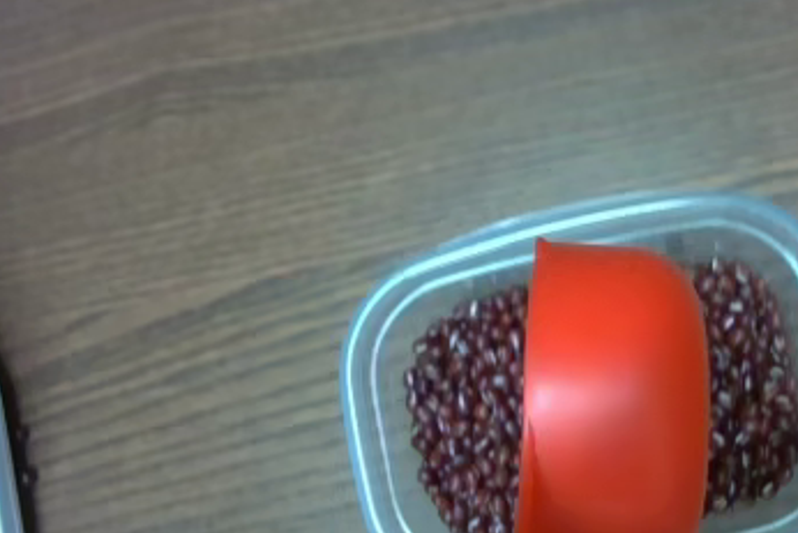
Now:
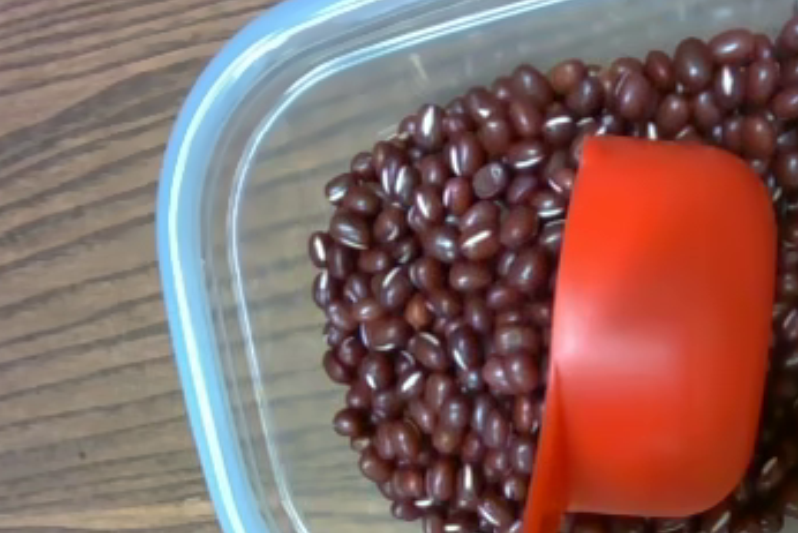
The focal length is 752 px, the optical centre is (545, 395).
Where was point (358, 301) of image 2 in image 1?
[435, 407]
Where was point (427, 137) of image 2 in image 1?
[473, 317]
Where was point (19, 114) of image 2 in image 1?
[186, 300]
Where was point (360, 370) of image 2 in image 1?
[438, 445]
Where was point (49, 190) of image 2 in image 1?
[203, 348]
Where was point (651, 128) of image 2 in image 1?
hidden
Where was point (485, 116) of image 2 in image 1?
[502, 308]
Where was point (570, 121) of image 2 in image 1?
hidden
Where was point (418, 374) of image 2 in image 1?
[467, 447]
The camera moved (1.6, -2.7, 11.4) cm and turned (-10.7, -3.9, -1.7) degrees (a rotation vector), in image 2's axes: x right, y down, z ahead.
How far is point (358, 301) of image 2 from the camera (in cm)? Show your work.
In image 1: (435, 407)
Lens distortion: small
Corrected for the turn = (435, 407) rotated by (10.7, 3.9, 1.7) degrees = (488, 263)
Shift in x = 488 - 358 = 130 px
Pixels from centre = 488 - 545 = -57 px
Depth = (focal length × move right - pixels from centre × move ahead) / shift = (752 × 1.6 - (-57) × 11.4) / 130 = (1203.2 - (-649.8)) / 130 = 1853 / 130 = 14.3 cm
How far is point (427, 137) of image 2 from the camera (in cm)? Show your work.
In image 1: (473, 317)
Lens distortion: small
Corrected for the turn = (473, 317) rotated by (10.7, 3.9, 1.7) degrees = (527, 170)
Shift in x = 527 - 427 = 100 px
Pixels from centre = 527 - 545 = -18 px
Depth = (focal length × move right - pixels from centre × move ahead) / shift = (752 × 1.6 - (-18) × 11.4) / 100 = (1203.2 - (-205.2)) / 100 = 1408.4 / 100 = 14.1 cm
